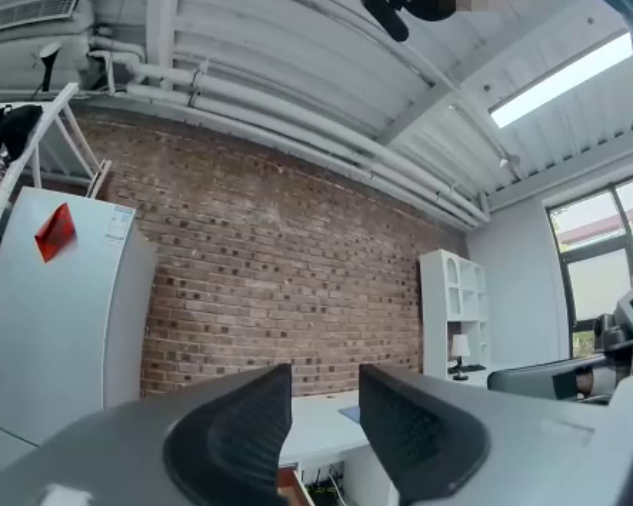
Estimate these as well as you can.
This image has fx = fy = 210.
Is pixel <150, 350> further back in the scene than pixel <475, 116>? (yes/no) no
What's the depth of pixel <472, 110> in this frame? 4.4 feet
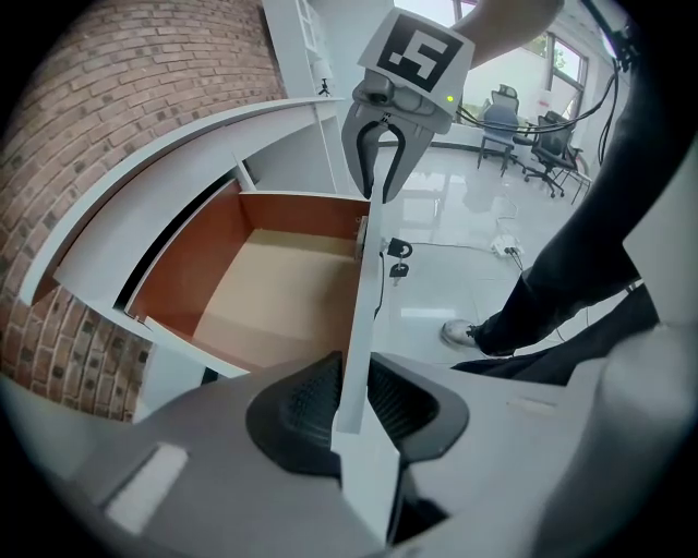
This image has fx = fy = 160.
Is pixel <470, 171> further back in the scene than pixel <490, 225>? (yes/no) yes
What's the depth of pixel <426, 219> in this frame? 3.3 feet
